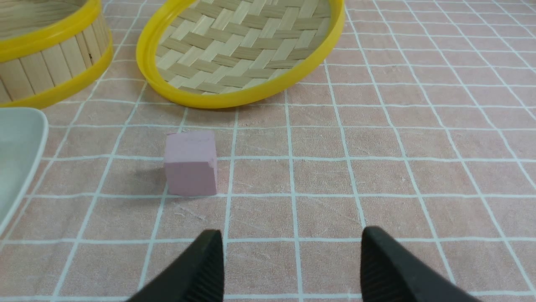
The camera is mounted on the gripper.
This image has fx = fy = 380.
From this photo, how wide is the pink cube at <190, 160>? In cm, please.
3.5 centimetres.

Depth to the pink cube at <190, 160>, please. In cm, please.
26.1 centimetres.

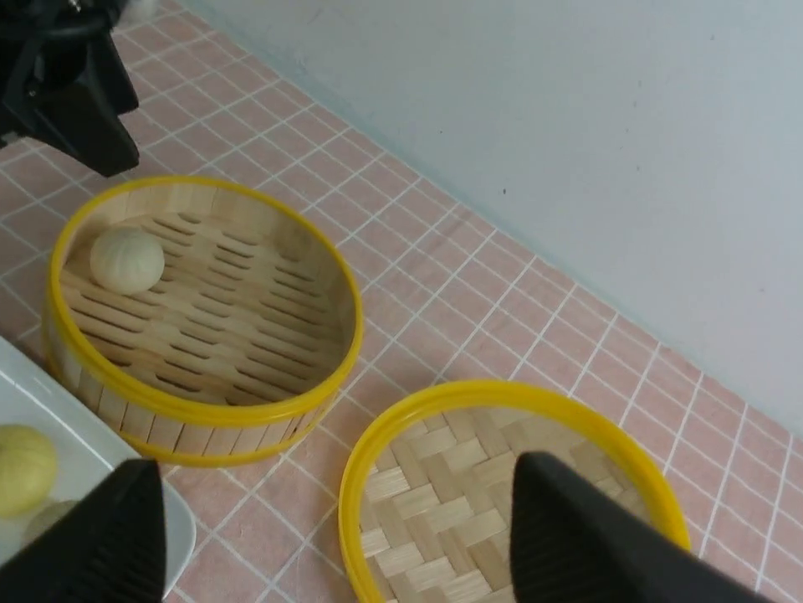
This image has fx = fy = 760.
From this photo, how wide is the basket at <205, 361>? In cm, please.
22.6 centimetres.

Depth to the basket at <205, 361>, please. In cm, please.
53.6 centimetres.

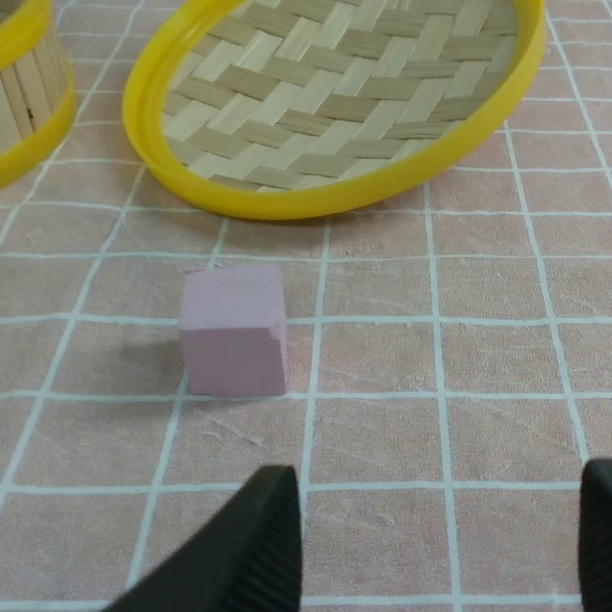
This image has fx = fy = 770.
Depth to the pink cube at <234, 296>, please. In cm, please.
27.2 centimetres.

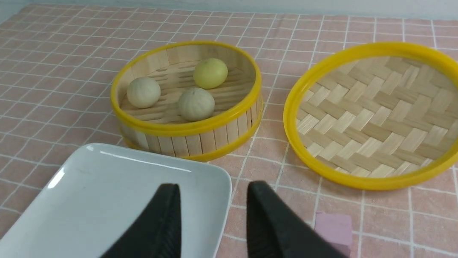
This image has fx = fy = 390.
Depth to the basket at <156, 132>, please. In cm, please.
49.4 centimetres.

